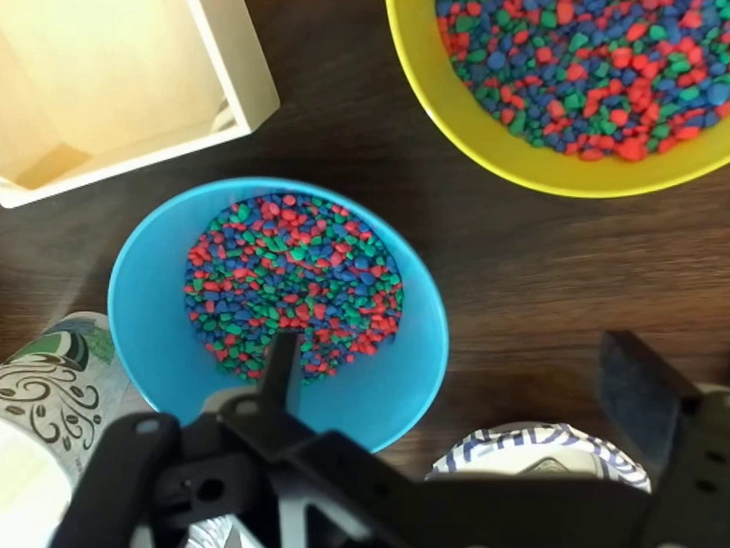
Question: How far from the blue bowl at (152,305) is the yellow bowl at (503,152) in inches?
Answer: Around 7.7 in

Question: Estimate the distance that separates the point at (340,344) and the point at (505,367). I need it in inches.
Answer: Around 4.1 in

Question: For this image, is the blue bowl at (152,305) less than 5 in away from the camera?
Answer: No

Question: What depth would a depth sensor at the camera report for the point at (405,391) in inches?
Answer: Around 11.9 in

Question: Am I right that the yellow bowl at (503,152) is closer to the camera than the point at (24,286), or not?
Answer: Yes

Question: The point at (340,344) further away than the point at (697,83)?
Answer: Yes

Question: For the log: distance between the point at (697,83) and the point at (405,391) in inches?
Answer: Around 7.7 in

